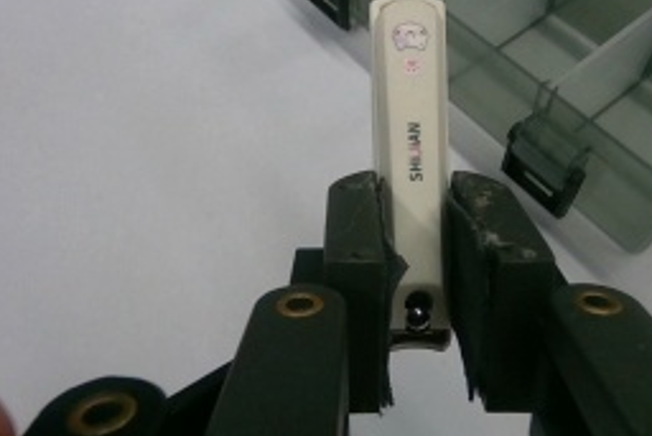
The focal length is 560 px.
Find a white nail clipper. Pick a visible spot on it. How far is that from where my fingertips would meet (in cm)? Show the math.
Where the fingertips would meet: at (417, 264), depth ~ 11.2 cm
White nail clipper: at (406, 14), depth ~ 10.0 cm
Ahead = object depth - fingertip depth = 10.0 - 11.2 = -1.2 cm
Right of the fingertips ~ -0.3 cm
Down from the fingertips ~ -4.6 cm
Distance = sqrt(ahead**2 + right**2 + down**2) = sqrt((-1.2)**2 + (-0.3)**2 + (-4.6)**2) = 4.8 cm
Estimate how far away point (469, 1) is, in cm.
18.6
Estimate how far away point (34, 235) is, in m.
0.196
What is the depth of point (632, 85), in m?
0.206
